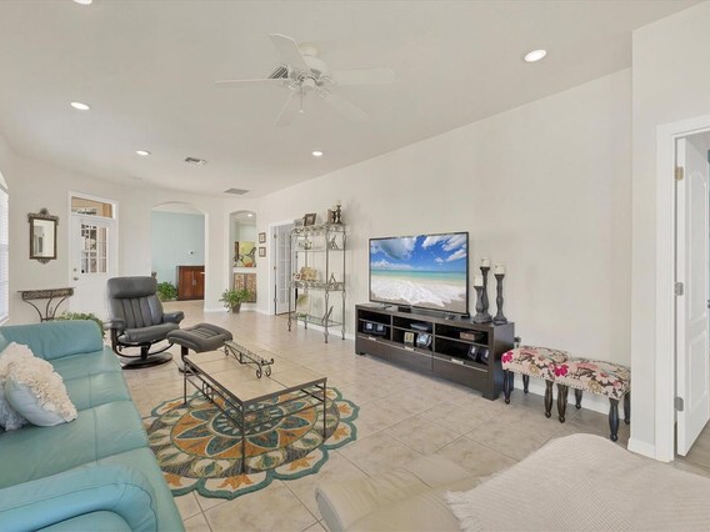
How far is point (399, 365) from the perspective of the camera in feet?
12.8

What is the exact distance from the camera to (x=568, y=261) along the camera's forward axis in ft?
9.62

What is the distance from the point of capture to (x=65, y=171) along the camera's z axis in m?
5.46

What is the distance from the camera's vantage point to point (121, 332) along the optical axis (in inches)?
144

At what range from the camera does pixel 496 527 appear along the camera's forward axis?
0.72m

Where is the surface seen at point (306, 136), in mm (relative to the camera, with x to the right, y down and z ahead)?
(-572, -1532, 3970)

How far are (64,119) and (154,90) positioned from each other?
4.82 ft

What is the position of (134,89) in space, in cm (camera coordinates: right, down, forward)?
(-189, -151, 285)

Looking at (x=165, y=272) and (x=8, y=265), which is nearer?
(x=8, y=265)

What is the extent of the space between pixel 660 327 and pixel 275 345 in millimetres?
4192

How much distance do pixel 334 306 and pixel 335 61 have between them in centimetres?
377

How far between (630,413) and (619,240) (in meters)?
1.28

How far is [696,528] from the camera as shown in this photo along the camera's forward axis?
2.08ft

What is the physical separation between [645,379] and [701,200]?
1297 mm

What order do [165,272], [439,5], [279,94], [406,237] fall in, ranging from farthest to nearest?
[165,272] → [406,237] → [279,94] → [439,5]

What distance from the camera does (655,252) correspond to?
2.10 m

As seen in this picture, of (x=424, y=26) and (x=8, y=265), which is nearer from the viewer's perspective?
(x=424, y=26)

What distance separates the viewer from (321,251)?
19.2ft

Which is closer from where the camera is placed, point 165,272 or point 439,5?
point 439,5

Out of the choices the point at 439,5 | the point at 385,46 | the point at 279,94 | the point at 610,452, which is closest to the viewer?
the point at 610,452

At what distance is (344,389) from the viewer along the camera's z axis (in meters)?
3.20

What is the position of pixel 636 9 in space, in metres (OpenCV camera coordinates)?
(1.67, -1.52, 2.00)

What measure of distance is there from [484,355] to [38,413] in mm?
3082
